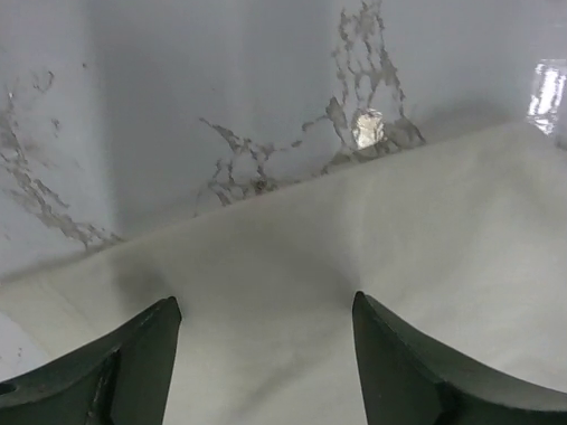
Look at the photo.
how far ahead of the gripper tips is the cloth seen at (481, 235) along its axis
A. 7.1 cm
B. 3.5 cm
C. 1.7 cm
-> C. 1.7 cm
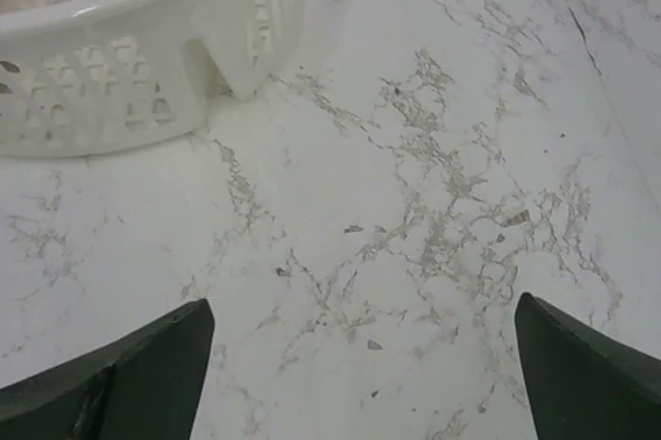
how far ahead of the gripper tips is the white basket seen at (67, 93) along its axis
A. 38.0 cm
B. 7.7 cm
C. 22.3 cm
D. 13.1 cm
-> C. 22.3 cm
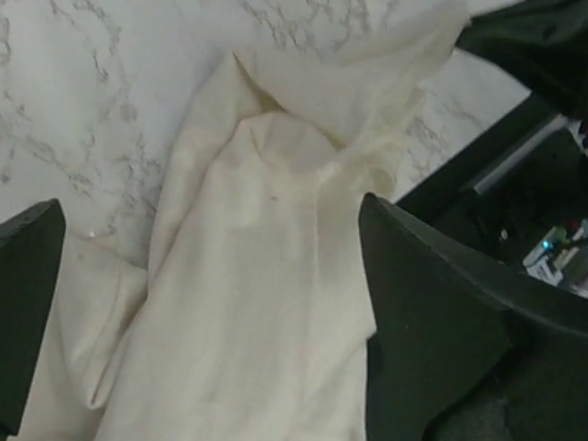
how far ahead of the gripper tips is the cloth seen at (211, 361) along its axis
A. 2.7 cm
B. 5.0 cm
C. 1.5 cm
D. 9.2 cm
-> A. 2.7 cm
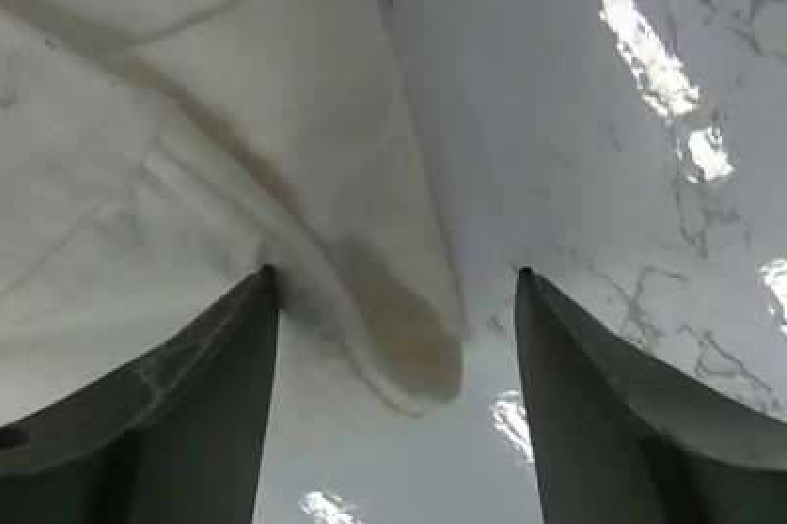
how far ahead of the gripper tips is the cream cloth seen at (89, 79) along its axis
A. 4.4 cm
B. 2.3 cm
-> B. 2.3 cm
